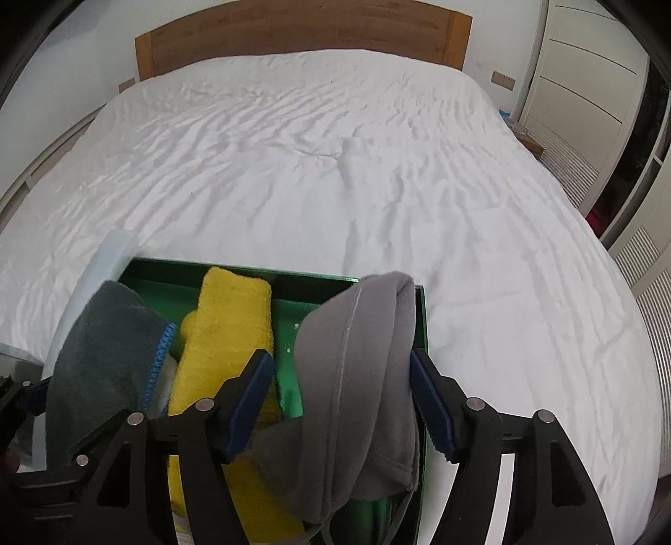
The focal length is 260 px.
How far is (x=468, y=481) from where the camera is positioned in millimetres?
44

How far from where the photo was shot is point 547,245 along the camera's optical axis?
0.723 ft

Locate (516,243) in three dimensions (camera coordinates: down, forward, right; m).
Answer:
(-0.044, 0.218, 0.186)

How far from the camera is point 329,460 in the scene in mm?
85

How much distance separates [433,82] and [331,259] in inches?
31.75

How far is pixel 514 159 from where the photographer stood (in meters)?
0.364

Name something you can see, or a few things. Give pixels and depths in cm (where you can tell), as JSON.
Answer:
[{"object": "box", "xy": [235, 268], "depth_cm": 16.1}, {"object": "wooden headboard", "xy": [302, 37]}, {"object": "wrinkled white sheet", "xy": [335, 167], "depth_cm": 27.6}, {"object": "rolled yellow towel", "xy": [226, 327], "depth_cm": 13.9}, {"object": "folded light grey garment", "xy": [357, 356], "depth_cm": 10.0}]

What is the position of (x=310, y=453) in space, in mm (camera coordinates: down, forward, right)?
(66, 88, -10)

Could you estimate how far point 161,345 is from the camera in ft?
0.414

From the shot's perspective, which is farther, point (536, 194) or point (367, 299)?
point (536, 194)

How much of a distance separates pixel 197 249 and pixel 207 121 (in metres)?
0.391

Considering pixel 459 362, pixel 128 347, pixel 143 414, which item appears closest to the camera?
pixel 143 414

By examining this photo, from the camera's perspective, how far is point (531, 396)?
0.427 feet

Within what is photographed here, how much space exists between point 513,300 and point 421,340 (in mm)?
103

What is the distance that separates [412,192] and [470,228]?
2.84 inches

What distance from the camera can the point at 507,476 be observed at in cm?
10.1

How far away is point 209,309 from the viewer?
0.142m

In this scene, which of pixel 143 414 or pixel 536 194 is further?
pixel 536 194
